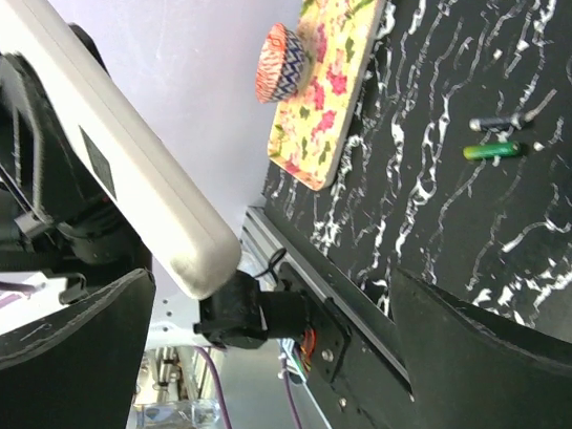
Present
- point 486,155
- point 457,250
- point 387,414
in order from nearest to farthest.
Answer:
point 486,155 → point 457,250 → point 387,414

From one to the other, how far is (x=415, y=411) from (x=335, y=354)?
126 millimetres

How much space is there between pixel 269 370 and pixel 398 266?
0.337m

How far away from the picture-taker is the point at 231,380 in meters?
0.798

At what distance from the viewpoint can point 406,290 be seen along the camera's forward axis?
0.130m

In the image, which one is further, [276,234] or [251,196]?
[251,196]

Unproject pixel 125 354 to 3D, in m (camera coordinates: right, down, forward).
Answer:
(-0.047, 0.041, 0.117)

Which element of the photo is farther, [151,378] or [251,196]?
[151,378]

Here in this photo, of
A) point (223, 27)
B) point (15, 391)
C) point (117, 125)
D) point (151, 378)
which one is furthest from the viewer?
point (151, 378)

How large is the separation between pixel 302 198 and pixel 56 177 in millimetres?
455

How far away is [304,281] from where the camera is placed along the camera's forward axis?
0.572 meters

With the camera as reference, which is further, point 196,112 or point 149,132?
point 196,112

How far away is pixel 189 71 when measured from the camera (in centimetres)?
67.4

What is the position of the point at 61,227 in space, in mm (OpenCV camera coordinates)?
(-141, 8, 253)

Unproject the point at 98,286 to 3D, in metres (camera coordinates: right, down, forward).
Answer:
(-0.147, 0.057, 0.316)

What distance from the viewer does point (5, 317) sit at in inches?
15.10

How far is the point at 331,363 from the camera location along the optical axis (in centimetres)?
48.4

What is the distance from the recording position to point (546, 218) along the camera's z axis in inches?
11.25

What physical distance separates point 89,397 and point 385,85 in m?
0.445

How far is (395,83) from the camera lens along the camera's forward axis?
451mm

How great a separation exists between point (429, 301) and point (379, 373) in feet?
1.119

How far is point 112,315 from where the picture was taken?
10.8cm

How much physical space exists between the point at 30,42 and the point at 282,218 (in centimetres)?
56.6
